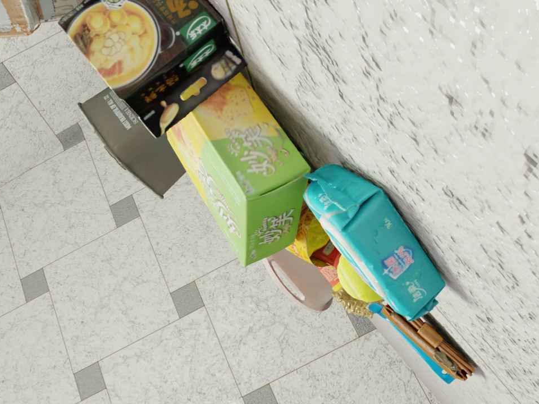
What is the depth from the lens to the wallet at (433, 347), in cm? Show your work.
Edges: (385, 305), (467, 378)
True span across the line of sight ≈ 14.4 cm
Apparent span = √((467 − 385)² + (378 − 305)²) = 110 px
Focal length ≈ 520 px
Depth = focal length × true span ÷ apparent span = 520 × 14.4 ÷ 110 = 68.1 cm
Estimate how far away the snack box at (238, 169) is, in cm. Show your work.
Edges: (205, 100), (292, 243)
True span across the line of sight ≈ 17.9 cm
Apparent span = √((292 − 205)² + (243 − 100)²) = 167 px
Depth = focal length × true span ÷ apparent span = 520 × 17.9 ÷ 167 = 55.7 cm
